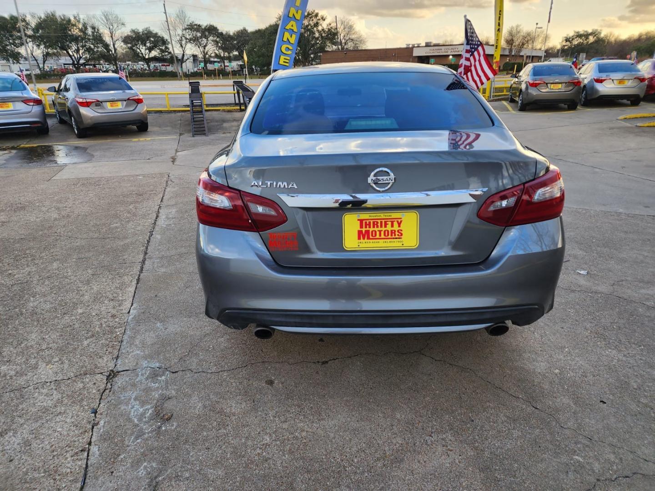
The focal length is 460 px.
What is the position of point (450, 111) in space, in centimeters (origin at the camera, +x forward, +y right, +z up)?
(268, 72, 79)

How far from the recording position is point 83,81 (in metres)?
11.6

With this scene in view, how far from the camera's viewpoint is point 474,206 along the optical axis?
201 centimetres

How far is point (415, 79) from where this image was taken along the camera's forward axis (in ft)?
9.91

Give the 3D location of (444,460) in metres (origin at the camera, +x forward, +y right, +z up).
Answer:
(2.03, 0.52, -0.96)

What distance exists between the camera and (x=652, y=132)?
10.5 meters

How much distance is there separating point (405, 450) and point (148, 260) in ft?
9.96

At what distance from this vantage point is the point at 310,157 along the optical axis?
6.59ft

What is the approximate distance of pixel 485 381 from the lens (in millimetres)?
2535

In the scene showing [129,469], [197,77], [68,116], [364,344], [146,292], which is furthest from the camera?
[197,77]

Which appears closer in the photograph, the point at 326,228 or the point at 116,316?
the point at 326,228

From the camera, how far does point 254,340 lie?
297 cm

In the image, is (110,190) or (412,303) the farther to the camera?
(110,190)

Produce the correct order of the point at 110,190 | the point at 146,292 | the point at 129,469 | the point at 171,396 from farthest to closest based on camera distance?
the point at 110,190 > the point at 146,292 > the point at 171,396 > the point at 129,469

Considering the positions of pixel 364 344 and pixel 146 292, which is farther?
pixel 146 292

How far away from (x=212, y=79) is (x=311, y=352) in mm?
67211

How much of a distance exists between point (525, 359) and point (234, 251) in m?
1.84

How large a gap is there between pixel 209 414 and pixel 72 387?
2.79ft

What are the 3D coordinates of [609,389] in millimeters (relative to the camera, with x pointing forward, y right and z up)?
(2434, 1509, -770)

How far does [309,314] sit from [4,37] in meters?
81.9

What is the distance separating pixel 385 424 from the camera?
2.25m

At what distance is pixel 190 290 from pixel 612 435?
9.45 ft

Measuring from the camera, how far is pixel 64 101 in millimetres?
12453
